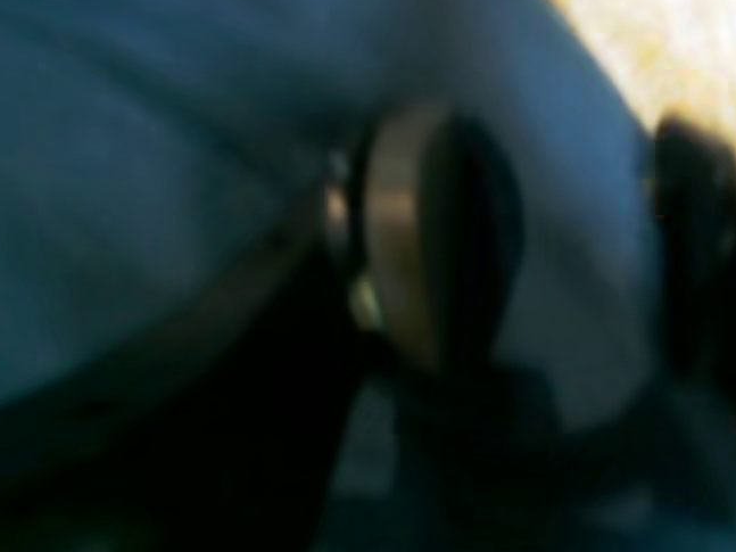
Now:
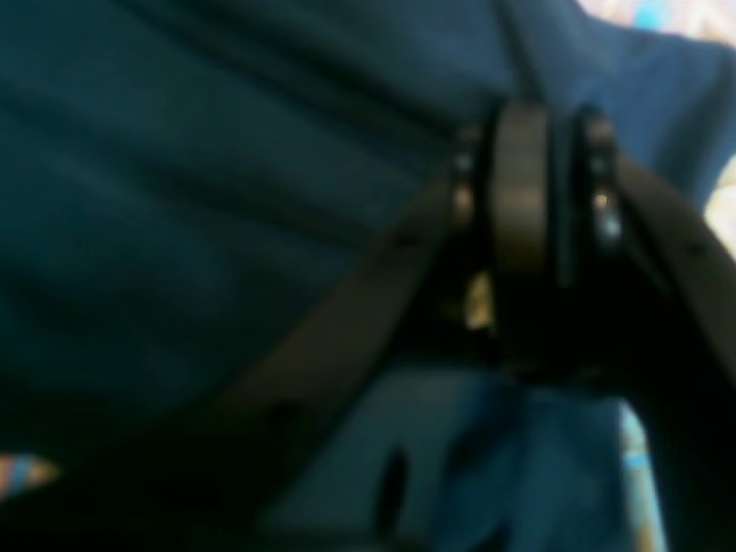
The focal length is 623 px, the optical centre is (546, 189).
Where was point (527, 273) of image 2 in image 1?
moved
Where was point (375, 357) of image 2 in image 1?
on the gripper
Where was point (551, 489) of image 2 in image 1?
out of view
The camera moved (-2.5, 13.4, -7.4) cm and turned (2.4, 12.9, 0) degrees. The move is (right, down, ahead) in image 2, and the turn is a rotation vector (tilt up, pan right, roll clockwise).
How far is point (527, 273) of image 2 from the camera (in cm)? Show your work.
Same point in image 1: it moved, so can't triangulate
Estimated depth ~ 9.4 cm
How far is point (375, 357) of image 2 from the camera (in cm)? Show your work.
Same point in image 1: it moves with the camera, so can't triangulate
Estimated depth ~ 6.5 cm
